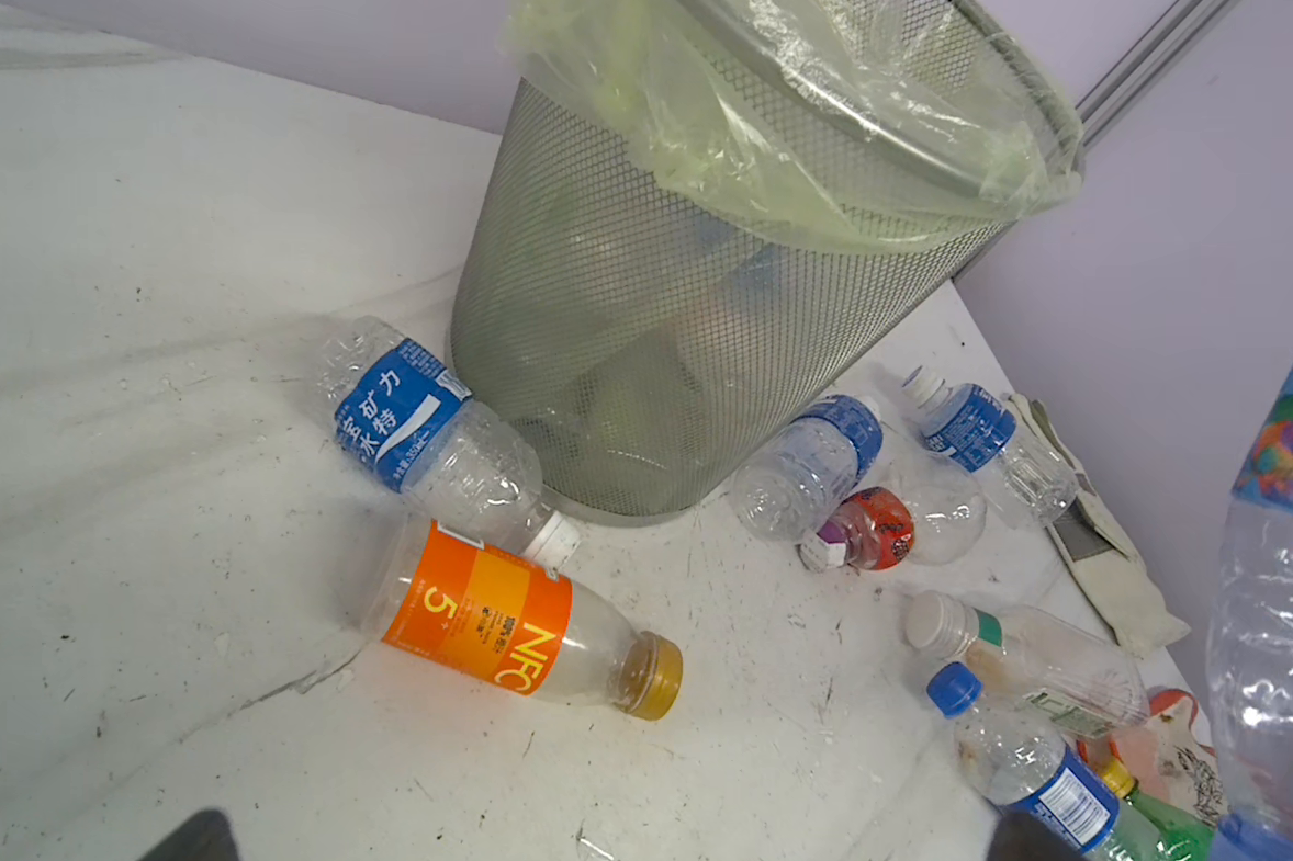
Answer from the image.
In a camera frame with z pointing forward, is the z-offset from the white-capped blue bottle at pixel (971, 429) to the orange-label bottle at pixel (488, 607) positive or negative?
Negative.

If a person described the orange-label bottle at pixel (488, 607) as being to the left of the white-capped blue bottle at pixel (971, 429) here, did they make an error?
No.

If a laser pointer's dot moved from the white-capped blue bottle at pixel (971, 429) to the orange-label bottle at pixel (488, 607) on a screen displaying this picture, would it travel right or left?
Left.

